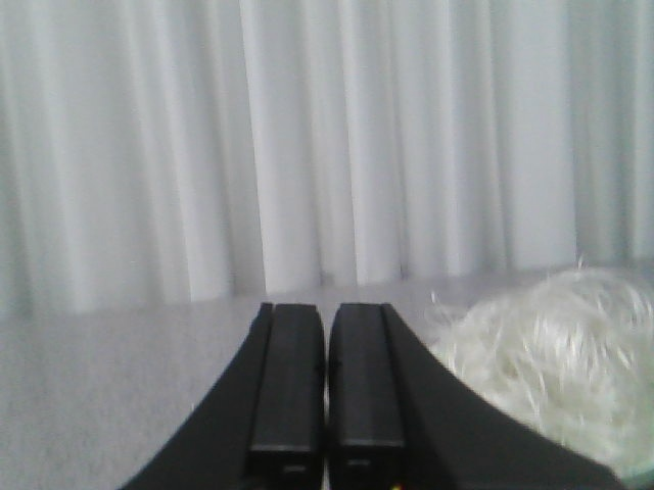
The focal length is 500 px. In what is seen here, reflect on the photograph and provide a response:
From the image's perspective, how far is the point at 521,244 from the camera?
29.49 inches

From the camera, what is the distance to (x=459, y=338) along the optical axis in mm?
363

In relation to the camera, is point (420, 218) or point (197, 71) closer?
point (197, 71)

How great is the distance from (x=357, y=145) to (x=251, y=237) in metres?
0.208

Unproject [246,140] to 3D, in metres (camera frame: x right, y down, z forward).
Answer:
(-0.118, -0.120, 0.731)

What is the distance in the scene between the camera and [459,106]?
715 mm

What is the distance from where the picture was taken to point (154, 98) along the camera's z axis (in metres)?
0.714

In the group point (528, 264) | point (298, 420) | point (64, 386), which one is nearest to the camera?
point (298, 420)

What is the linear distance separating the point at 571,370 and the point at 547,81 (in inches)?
20.81

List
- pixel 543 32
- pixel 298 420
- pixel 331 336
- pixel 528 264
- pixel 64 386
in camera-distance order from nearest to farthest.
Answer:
pixel 298 420
pixel 331 336
pixel 64 386
pixel 543 32
pixel 528 264

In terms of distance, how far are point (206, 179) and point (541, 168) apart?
480 mm

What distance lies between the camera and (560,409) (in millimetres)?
277

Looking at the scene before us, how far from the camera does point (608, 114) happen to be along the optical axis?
0.734m

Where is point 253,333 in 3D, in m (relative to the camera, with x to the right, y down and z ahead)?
(-0.015, 0.022, 0.100)

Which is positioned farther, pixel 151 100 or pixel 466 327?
pixel 151 100

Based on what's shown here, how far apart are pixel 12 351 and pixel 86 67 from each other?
383 millimetres

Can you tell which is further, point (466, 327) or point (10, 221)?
point (10, 221)

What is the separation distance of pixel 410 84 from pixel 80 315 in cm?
57.6

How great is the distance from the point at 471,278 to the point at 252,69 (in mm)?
421

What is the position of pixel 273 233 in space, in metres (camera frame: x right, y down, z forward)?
(-0.079, 0.016, 0.720)

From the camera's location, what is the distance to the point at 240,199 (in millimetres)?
749

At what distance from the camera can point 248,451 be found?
69 millimetres

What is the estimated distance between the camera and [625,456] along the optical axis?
0.255m
